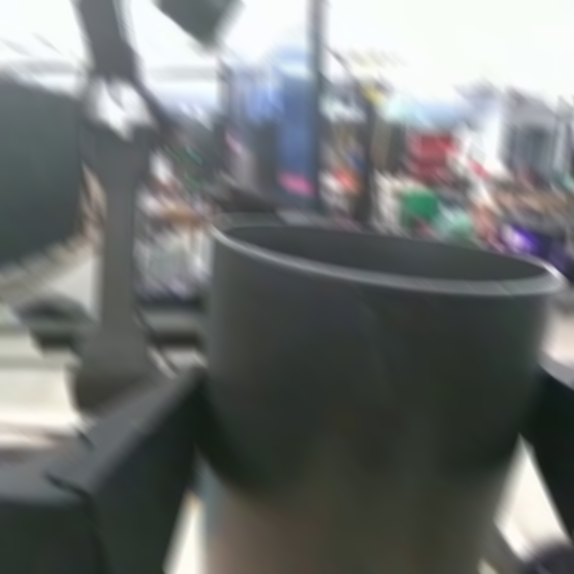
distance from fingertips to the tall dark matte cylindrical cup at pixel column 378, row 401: 3.0 cm
